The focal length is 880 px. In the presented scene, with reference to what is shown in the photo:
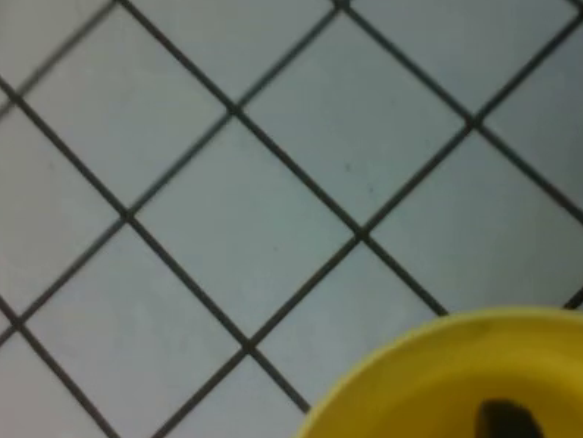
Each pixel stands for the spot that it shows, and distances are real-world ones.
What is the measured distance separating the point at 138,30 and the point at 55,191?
0.178ft

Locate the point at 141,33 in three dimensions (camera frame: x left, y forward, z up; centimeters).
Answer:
(4.5, 26.9, 5.6)

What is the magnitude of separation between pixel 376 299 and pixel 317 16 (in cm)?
8.5

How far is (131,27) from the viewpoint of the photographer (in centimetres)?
27.0

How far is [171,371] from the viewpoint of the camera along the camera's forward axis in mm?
247

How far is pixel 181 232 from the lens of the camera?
25.5cm

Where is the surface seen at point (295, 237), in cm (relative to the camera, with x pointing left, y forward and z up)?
(-0.1, 24.8, -0.5)

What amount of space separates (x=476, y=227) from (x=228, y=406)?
0.08 m

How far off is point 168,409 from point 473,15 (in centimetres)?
14.0

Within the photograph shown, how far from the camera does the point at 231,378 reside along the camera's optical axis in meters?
0.24

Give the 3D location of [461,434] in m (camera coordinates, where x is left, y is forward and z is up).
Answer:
(-0.040, 0.207, -0.050)

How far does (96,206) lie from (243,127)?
0.159 ft

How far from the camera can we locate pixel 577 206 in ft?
0.77

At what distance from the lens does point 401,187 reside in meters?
0.24

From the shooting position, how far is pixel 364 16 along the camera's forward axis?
258 millimetres

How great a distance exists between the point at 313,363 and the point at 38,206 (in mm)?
94

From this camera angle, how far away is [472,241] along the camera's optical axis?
0.782 feet

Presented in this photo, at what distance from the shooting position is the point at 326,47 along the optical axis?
0.847 feet
